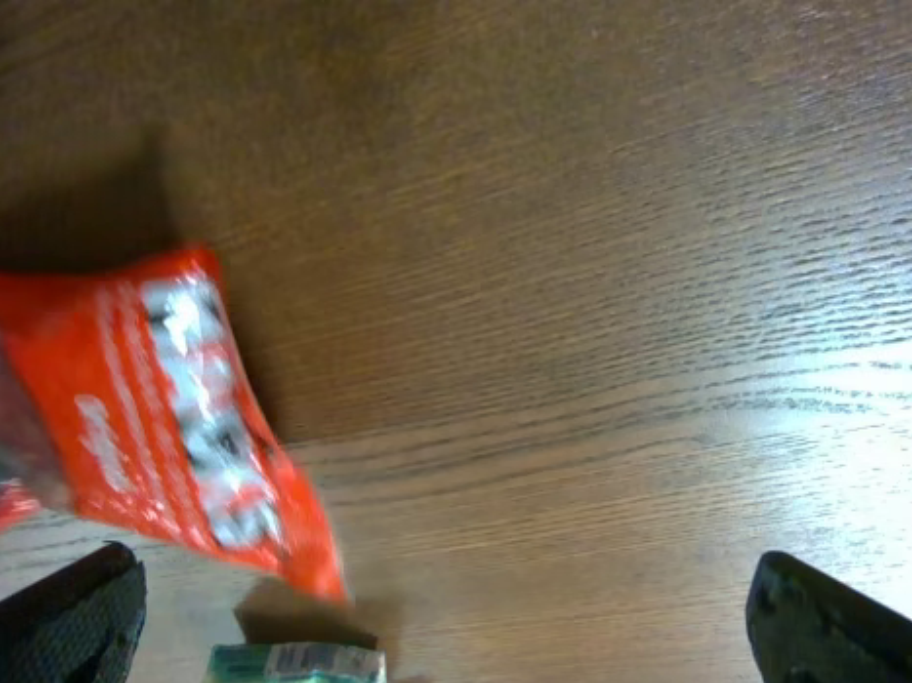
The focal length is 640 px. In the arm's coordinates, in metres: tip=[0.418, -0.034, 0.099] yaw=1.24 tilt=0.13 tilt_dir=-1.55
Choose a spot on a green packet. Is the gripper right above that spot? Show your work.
Green packet: at (256, 672)
Going straight down, the gripper lands at: (488, 308)
Offset right in the picture ≈ -0.086 m
Offset up in the picture ≈ -0.160 m
Picture right, in the arm's axes = (cos(yaw), sin(yaw)) = (cos(1.24), sin(1.24)) = (0.325, 0.946)
Picture up, in the arm's axes = (-sin(yaw), cos(yaw)) = (-0.946, 0.325)
Move = offset right × picture right + offset up × picture up = -0.086 × (0.325, 0.946) + (-0.160) × (-0.946, 0.325) = (0.123, -0.133) m
Goal = tip + move = (0.418, -0.034) + (0.123, -0.133) = (0.541, -0.167) m
Distance to move = √(0.123² + (-0.133)²) = 0.181 m
Lined up (within 0.02 m)? 0.181 ≥ 0.02, so no
